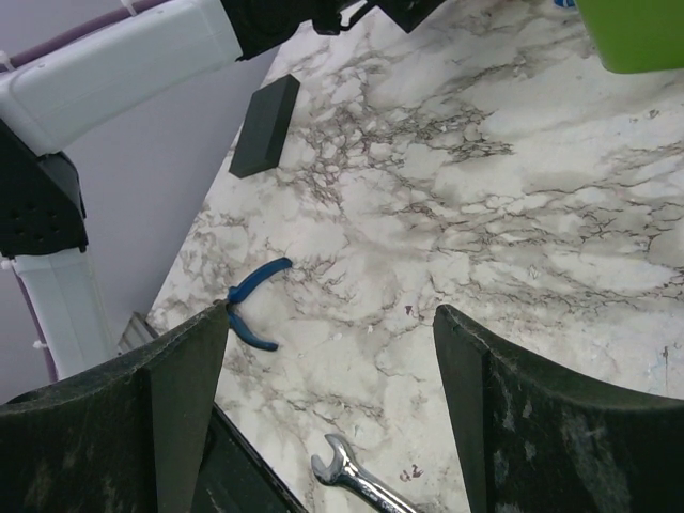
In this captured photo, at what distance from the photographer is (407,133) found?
476 mm

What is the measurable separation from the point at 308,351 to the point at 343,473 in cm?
13.2

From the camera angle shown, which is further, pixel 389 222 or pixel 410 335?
pixel 389 222

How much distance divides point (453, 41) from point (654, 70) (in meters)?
0.224

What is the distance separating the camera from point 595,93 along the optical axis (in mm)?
344

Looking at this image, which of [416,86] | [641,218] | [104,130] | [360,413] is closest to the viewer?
[641,218]

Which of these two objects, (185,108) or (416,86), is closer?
(416,86)

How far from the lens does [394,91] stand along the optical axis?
0.518m

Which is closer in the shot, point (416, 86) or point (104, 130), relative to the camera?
point (416, 86)

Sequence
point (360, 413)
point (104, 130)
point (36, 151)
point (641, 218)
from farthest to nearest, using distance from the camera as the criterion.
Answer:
point (104, 130) → point (360, 413) → point (36, 151) → point (641, 218)

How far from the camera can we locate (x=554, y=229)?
327mm

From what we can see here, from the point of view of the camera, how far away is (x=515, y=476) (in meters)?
0.079

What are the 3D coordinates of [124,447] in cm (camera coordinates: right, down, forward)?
(-4.3, 3.6, 8.0)

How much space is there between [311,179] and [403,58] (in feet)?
0.635

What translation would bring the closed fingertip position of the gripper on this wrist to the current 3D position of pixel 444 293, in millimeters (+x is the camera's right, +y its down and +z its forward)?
(93, 10, 223)

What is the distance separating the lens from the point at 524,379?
0.080m

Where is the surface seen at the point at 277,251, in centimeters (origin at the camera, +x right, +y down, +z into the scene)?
(-9.1, -1.1, 56.0)

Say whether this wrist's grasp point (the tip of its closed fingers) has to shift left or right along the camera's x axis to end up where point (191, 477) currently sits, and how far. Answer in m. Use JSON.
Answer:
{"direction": "left", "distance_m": 0.036}

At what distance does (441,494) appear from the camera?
0.312 m

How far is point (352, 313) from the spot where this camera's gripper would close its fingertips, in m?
0.287

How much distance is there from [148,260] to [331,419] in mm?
540

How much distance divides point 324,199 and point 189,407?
0.436 metres

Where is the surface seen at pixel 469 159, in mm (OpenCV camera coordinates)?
(121, -97, 406)

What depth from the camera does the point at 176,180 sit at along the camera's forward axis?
0.775 metres

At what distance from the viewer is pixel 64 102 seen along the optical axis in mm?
307

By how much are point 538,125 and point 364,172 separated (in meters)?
0.198

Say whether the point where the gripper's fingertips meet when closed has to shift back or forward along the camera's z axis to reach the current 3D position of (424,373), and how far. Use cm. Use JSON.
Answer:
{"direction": "forward", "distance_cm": 20.8}
